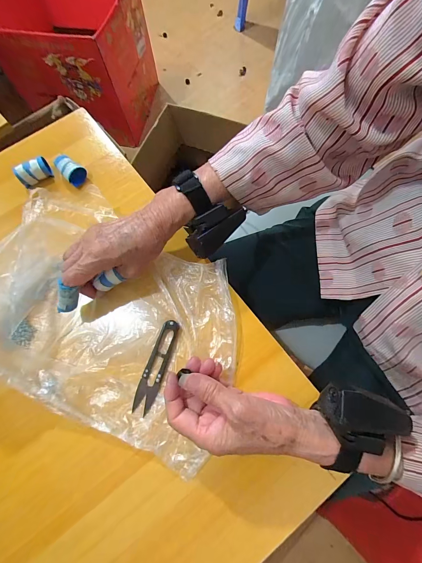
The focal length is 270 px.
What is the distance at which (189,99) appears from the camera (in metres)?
1.057

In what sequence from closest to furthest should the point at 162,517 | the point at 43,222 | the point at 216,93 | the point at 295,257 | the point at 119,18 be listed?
1. the point at 162,517
2. the point at 43,222
3. the point at 295,257
4. the point at 119,18
5. the point at 216,93

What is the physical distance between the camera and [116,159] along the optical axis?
0.385 meters

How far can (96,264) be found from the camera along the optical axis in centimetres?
26.7

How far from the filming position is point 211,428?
23.7cm

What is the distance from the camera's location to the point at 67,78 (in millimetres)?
766

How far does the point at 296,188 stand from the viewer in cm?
29.9

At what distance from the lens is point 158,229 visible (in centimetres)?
27.9

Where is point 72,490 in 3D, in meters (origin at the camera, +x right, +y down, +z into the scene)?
(-0.138, 0.208, 0.268)

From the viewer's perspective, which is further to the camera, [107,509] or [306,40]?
[306,40]

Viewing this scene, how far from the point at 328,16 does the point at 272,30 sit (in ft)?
3.877

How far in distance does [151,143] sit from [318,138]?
69.0 cm

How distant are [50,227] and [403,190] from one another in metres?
0.389

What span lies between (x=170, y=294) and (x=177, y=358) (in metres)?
0.075

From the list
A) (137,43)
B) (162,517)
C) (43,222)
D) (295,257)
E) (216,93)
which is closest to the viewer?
(162,517)

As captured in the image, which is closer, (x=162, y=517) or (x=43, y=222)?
(x=162, y=517)

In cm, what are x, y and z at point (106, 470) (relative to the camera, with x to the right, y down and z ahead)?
(-10.7, 19.4, 27.4)

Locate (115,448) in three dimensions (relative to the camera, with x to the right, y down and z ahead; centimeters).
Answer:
(-10.0, 17.5, 28.0)

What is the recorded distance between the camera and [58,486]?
0.881ft

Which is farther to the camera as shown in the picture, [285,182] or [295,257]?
[295,257]

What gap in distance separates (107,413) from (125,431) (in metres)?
0.027

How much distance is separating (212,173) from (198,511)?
33.7 centimetres

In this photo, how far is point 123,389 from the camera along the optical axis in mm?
293
